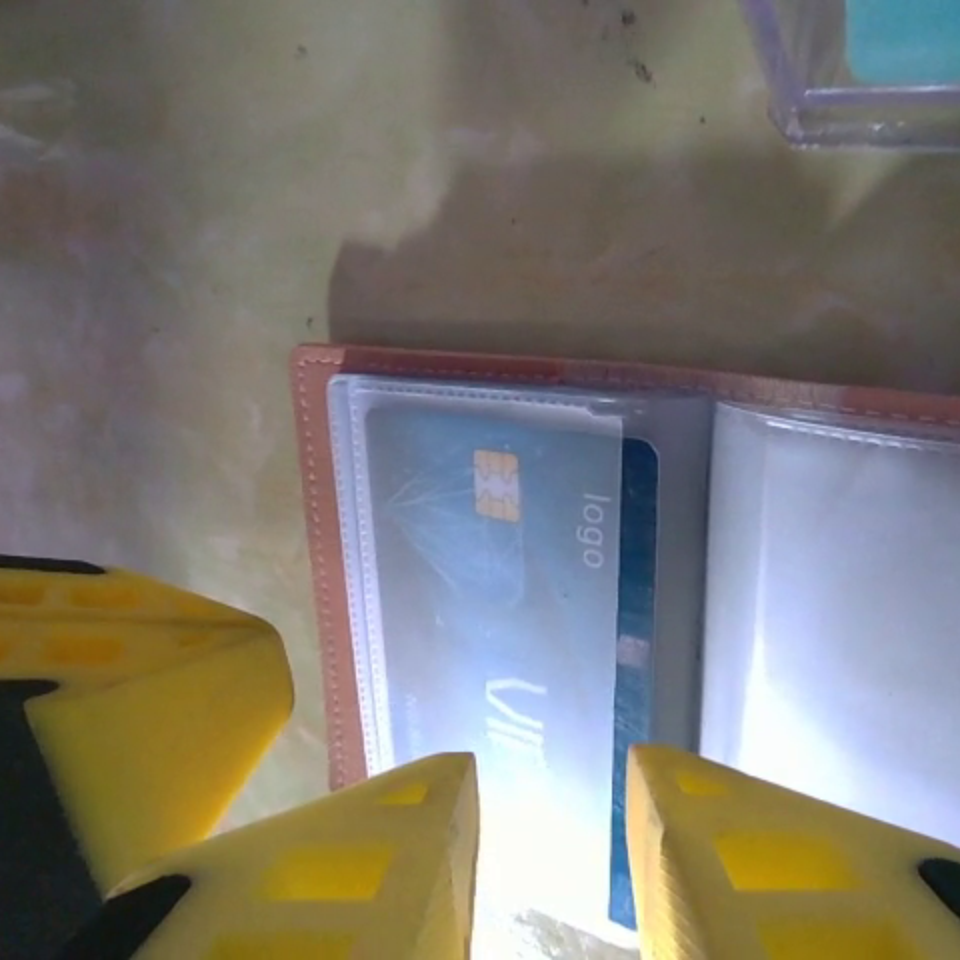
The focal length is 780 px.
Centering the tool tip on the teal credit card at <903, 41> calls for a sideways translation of 0.037 meters right.
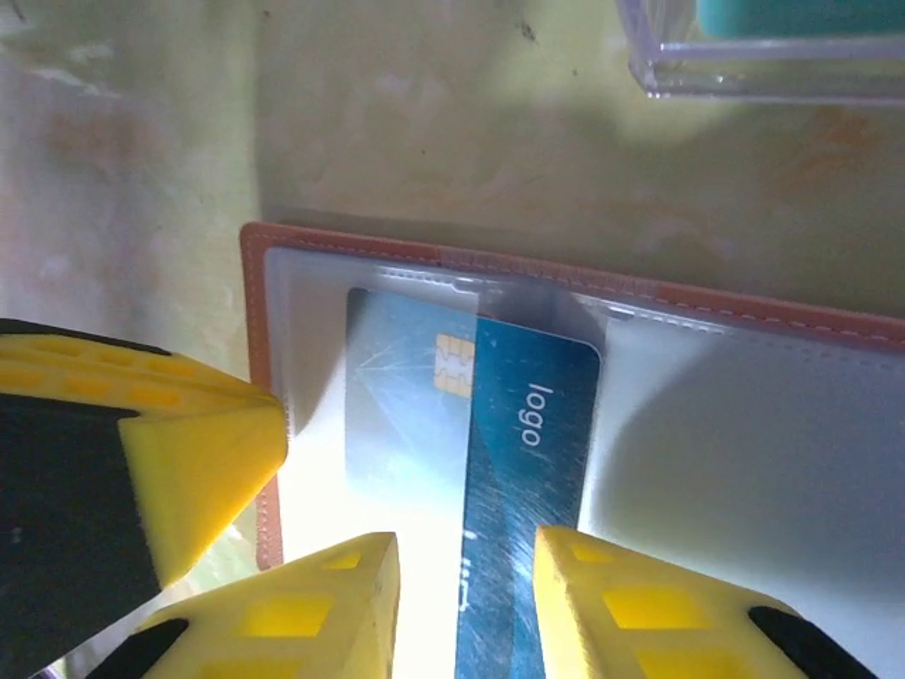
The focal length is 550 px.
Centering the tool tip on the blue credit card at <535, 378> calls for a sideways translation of 0.012 meters right.
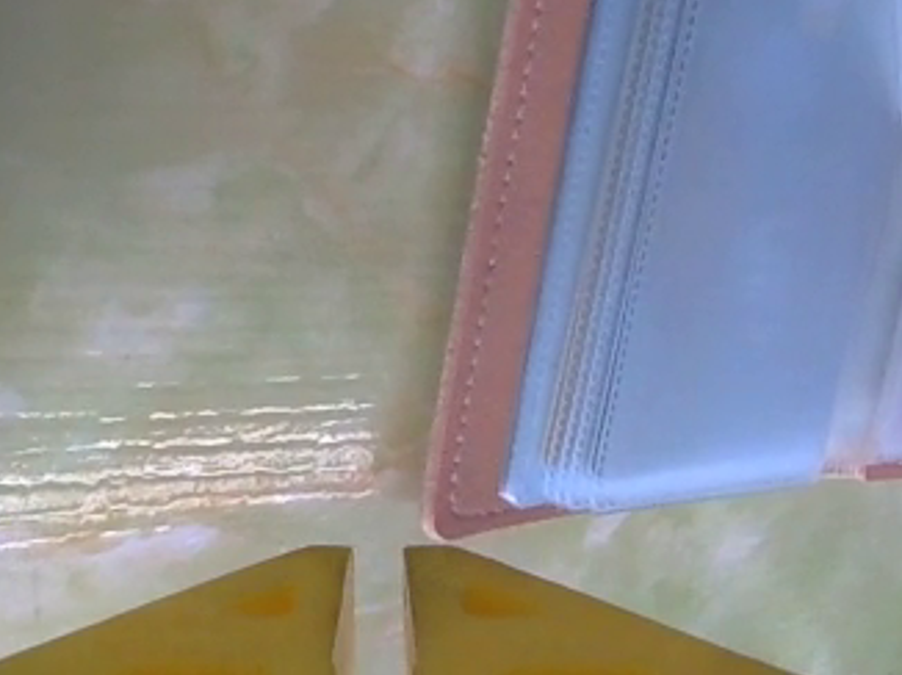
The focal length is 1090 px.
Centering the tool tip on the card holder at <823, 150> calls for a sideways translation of 0.069 meters right.
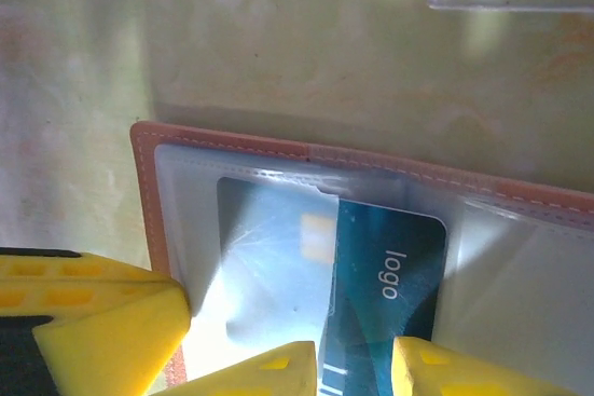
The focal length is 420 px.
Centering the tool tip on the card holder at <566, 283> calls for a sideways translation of 0.041 meters right.
